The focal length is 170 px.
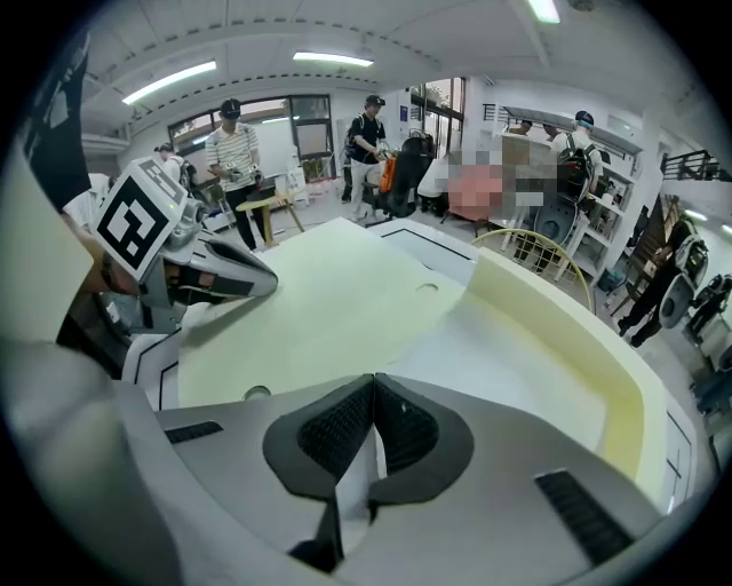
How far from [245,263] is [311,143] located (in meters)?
4.597

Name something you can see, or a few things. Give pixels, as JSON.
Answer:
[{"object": "pale yellow cover", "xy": [623, 395]}]

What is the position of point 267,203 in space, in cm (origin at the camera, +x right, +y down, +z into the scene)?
(-76.8, -62.7, 103.2)

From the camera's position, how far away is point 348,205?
3.111m

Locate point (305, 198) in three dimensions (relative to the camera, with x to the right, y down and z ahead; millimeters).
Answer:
(-1432, -1925, 3189)

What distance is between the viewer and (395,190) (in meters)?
1.554

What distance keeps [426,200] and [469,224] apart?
875mm

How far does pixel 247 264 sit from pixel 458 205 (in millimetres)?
2501

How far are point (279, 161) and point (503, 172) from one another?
4292 millimetres

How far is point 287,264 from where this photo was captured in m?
0.242

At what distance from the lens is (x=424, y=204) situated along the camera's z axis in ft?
9.379

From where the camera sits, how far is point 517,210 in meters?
1.441

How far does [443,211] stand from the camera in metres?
2.575

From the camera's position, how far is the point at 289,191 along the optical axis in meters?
1.080

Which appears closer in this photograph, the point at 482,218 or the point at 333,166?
the point at 482,218

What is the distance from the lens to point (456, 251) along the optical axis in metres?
0.288

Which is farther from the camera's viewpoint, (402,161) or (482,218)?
(482,218)

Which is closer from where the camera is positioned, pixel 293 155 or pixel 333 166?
pixel 293 155
